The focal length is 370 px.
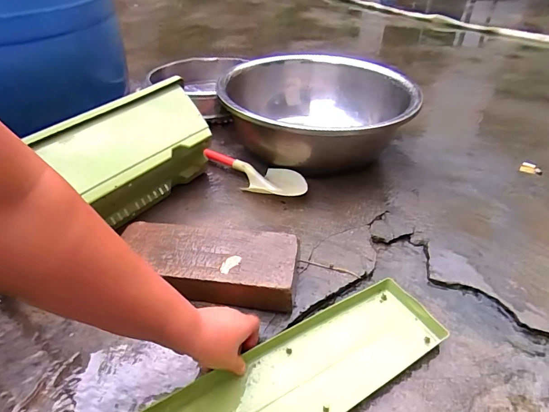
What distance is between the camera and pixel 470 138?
38.76 inches

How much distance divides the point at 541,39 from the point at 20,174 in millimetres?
2256

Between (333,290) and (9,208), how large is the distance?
0.457 meters

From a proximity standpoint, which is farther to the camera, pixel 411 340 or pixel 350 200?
pixel 350 200

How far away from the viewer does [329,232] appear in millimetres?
687

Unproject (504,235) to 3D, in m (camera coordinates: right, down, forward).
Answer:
(0.436, 0.056, 0.693)

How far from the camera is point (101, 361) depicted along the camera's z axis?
1.669 feet

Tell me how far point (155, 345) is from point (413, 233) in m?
0.495

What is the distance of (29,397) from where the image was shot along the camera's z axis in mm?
472

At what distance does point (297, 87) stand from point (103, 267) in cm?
75.5

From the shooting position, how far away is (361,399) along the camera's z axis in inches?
18.60

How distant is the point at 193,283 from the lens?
0.540 meters

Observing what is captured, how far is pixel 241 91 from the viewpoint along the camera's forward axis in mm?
994

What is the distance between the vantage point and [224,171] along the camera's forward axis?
84.2cm

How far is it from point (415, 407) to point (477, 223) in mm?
406

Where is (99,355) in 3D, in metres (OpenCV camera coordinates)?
(-0.246, 0.210, 0.514)

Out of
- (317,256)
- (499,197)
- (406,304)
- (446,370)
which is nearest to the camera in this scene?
(446,370)

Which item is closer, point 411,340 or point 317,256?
point 411,340

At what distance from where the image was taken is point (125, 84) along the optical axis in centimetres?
100.7

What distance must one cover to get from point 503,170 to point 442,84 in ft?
2.028

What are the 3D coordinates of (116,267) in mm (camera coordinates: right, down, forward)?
(-146, 57, 338)

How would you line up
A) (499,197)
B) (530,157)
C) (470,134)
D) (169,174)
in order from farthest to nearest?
(470,134), (530,157), (499,197), (169,174)

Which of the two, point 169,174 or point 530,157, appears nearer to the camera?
point 169,174
